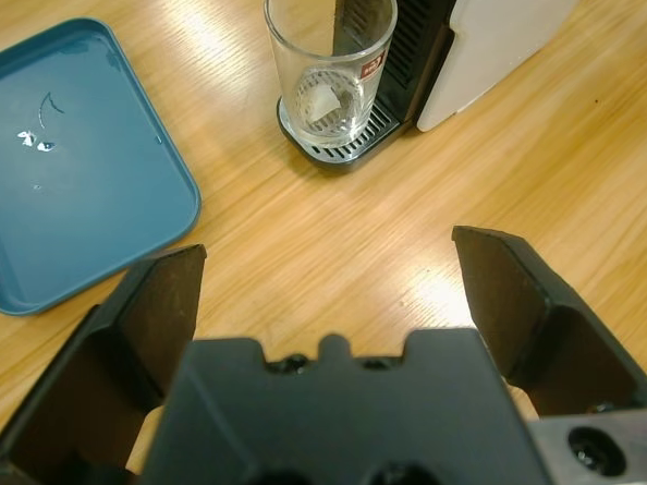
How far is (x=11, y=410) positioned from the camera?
21.1 centimetres

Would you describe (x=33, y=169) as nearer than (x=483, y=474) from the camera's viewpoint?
No

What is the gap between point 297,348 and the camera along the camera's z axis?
23.3 cm

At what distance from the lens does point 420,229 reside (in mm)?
266

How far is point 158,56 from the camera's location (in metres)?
0.31

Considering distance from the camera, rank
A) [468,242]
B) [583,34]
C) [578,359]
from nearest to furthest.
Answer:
[578,359]
[468,242]
[583,34]

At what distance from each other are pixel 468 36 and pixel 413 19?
3.4cm

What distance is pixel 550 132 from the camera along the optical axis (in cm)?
29.9

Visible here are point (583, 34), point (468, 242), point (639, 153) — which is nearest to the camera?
point (468, 242)

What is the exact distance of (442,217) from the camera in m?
0.27

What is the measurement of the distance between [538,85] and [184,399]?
15.24 inches

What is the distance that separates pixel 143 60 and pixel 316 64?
0.21 m

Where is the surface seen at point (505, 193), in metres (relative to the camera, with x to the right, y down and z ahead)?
(0.155, -0.041, 0.278)

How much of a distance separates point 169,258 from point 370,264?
17.9cm

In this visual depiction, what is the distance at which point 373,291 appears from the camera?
0.25 metres

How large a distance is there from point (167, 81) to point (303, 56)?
18.0cm

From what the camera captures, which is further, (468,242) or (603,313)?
(603,313)

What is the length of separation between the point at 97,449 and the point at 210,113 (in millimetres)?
277

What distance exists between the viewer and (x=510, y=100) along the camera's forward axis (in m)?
0.31

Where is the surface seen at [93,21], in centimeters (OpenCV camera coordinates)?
(-20.4, -19.6, 29.7)

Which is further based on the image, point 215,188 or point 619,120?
point 619,120

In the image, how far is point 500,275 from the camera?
91mm

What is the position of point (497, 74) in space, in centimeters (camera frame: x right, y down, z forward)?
(15.0, -14.4, 29.0)
